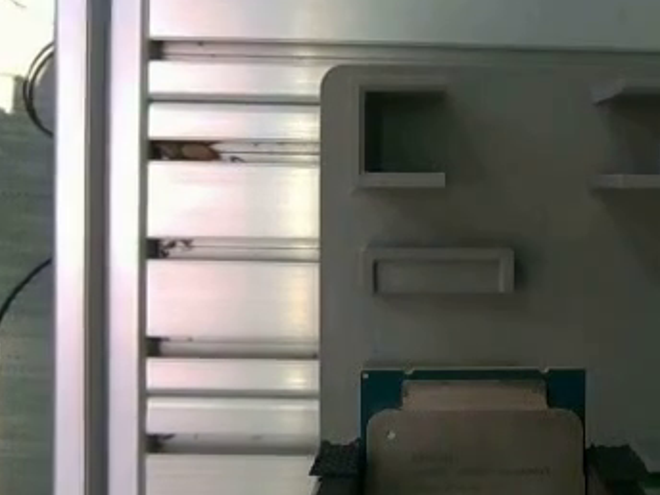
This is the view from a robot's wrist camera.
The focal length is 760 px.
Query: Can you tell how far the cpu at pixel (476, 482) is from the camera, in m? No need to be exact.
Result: 0.14 meters
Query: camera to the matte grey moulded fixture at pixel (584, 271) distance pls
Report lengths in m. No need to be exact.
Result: 0.29 meters
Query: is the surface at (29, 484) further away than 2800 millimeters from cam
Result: No
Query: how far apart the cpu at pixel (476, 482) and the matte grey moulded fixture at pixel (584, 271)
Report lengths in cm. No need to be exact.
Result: 17 centimeters
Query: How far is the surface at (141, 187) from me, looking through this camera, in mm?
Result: 313 millimeters
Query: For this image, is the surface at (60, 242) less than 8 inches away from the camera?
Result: No
